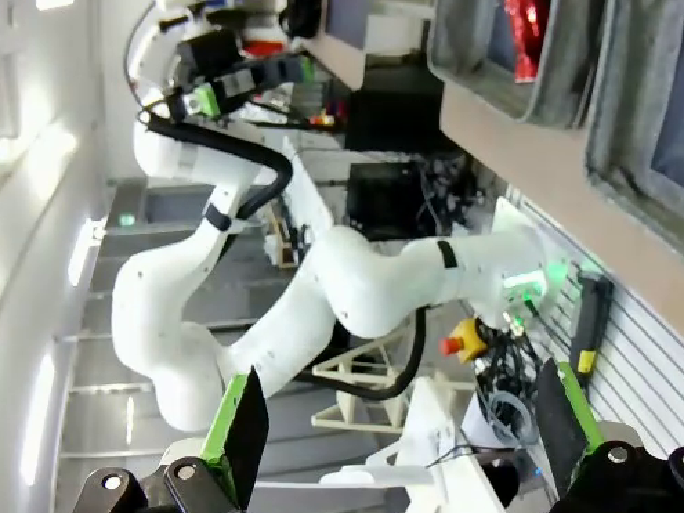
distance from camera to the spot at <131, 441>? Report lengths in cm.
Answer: 312.1 cm
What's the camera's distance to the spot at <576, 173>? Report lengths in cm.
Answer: 57.6 cm
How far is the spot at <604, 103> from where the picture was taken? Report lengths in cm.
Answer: 42.9 cm
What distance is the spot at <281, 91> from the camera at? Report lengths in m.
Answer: 1.954 m
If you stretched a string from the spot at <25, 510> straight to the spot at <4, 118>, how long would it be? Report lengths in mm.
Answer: 2379 mm
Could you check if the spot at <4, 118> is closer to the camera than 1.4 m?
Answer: no
